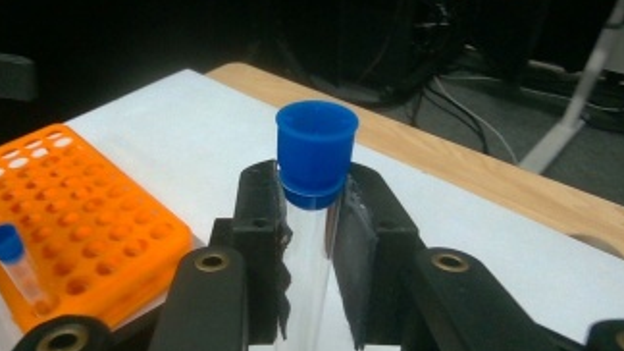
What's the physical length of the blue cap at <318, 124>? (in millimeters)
Approximately 20 mm.
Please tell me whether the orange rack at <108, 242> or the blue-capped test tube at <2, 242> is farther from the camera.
It would be the orange rack.
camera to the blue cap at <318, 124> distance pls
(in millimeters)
Approximately 74 mm.
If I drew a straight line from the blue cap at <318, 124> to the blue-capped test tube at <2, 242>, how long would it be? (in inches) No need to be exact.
Roughly 8 in.
